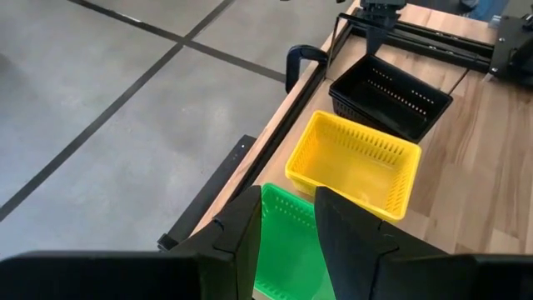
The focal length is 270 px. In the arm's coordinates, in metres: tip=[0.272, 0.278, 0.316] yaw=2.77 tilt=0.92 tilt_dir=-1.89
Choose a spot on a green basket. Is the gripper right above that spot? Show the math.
Green basket: pixel (291, 275)
Where the gripper would land: (292, 285)
Error right in the picture ≈ -0.001 m
Error up in the picture ≈ 0.013 m
Picture right, in the arm's axes = (cos(yaw), sin(yaw)) = (cos(2.77), sin(2.77)) = (-0.932, 0.363)
Picture up, in the arm's axes = (-sin(yaw), cos(yaw)) = (-0.363, -0.932)
Move = error right × picture right + error up × picture up = -0.001 × (-0.932, 0.363) + 0.013 × (-0.363, -0.932) = (-0.004, -0.012) m
Target = tip + move = (0.272, 0.278) + (-0.004, -0.012) = (0.268, 0.266) m
Distance to move = √((-0.004)² + (-0.012)²) = 0.013 m
Lined up (within 0.02 m)? 0.013 < 0.02, so yes
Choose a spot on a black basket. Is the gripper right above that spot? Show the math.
Black basket: pixel (384, 99)
Where the gripper would land: (292, 285)
Error right in the picture ≈ 0.179 m
Error up in the picture ≈ 0.301 m
Picture right, in the arm's axes = (cos(yaw), sin(yaw)) = (cos(2.77), sin(2.77)) = (-0.932, 0.363)
Picture up, in the arm's axes = (-sin(yaw), cos(yaw)) = (-0.363, -0.932)
Move = error right × picture right + error up × picture up = 0.179 × (-0.932, 0.363) + 0.301 × (-0.363, -0.932) = (-0.276, -0.216) m
Target = tip + move = (0.272, 0.278) + (-0.276, -0.216) = (-0.004, 0.062) m
Distance to move = √((-0.276)² + (-0.216)²) = 0.350 m
Lined up (within 0.02 m)? 0.350 ≥ 0.02, so no
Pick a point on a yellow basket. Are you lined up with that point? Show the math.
Yellow basket: pixel (348, 158)
Where the gripper would land: (292, 285)
Error right in the picture ≈ 0.096 m
Error up in the picture ≈ 0.180 m
Picture right, in the arm's axes = (cos(yaw), sin(yaw)) = (cos(2.77), sin(2.77)) = (-0.932, 0.363)
Picture up, in the arm's axes = (-sin(yaw), cos(yaw)) = (-0.363, -0.932)
Move = error right × picture right + error up × picture up = 0.096 × (-0.932, 0.363) + 0.180 × (-0.363, -0.932) = (-0.155, -0.133) m
Target = tip + move = (0.272, 0.278) + (-0.155, -0.133) = (0.117, 0.145) m
Distance to move = √((-0.155)² + (-0.133)²) = 0.204 m
Lined up (within 0.02 m)? 0.204 ≥ 0.02, so no
